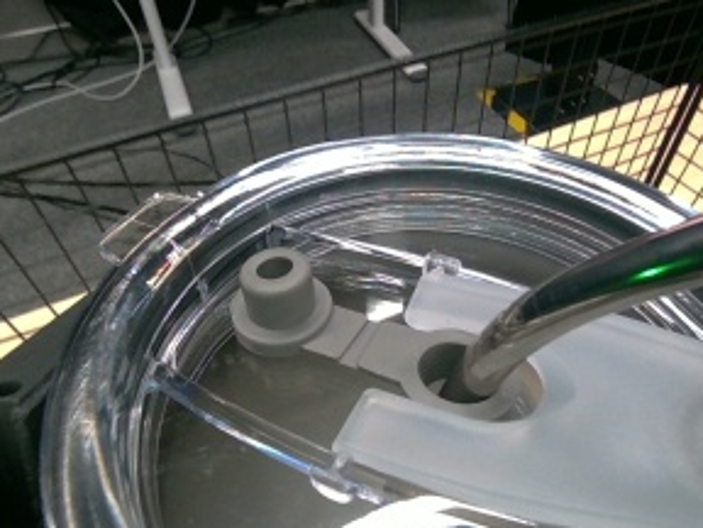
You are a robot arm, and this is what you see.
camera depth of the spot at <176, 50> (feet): 6
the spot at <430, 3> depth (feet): 7
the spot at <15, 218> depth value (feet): 4
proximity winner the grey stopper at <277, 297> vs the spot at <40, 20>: grey stopper at <277, 297>
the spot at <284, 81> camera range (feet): 6
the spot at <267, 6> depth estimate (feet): 7
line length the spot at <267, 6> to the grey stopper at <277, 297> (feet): 7
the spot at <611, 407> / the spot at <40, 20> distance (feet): 7
